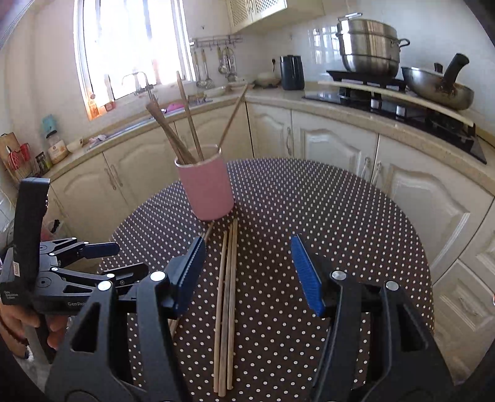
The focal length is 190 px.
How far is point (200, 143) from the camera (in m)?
1.022
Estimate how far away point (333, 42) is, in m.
0.856
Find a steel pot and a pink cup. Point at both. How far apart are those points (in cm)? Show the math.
Steel pot: pixel (375, 56), depth ~ 45.1 cm
Pink cup: pixel (205, 180), depth ~ 28.4 cm
Offset in the image plane ~ 71.9 cm
Depth offset = 45.1 - 28.4 = 16.7 cm
Straight-line distance = sqrt(offset in the image plane**2 + depth offset**2) = sqrt(71.9**2 + 16.7**2) = 73.8 cm
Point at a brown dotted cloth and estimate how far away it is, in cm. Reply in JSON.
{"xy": [349, 222], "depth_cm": 27.4}
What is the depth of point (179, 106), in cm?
106.9
